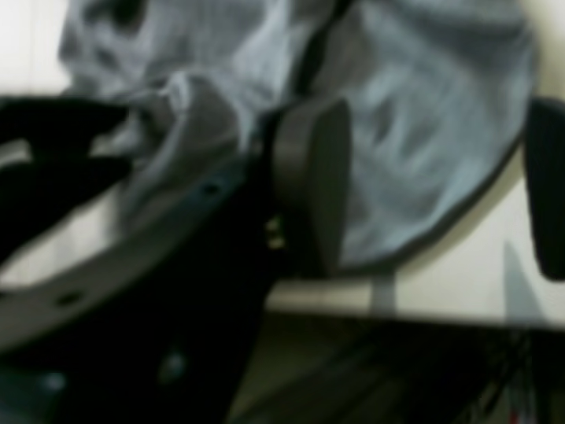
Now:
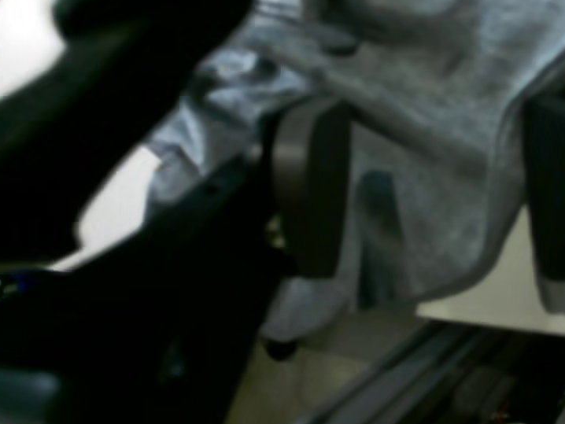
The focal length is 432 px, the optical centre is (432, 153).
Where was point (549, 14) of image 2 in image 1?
[439, 112]
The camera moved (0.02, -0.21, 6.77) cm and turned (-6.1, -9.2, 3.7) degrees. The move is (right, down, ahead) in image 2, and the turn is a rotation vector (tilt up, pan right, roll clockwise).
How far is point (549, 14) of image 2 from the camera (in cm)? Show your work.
Match in image 1: (439, 112)
Lens distortion: small
Without the rotation = (439, 112) rotated by (6.1, 9.2, -3.7) degrees = (506, 61)
Disparity in y = 61 - 14 = 47 px
Pixels from centre = 61 - 153 = -92 px
Depth = (focal length * move down - pixels from centre * move ahead) / disparity = (432 * (-0.21) - (-92) * 6.77) / 47 = (-90.72 - (-622.84)) / 47 = 532.12 / 47 = 11.3 cm
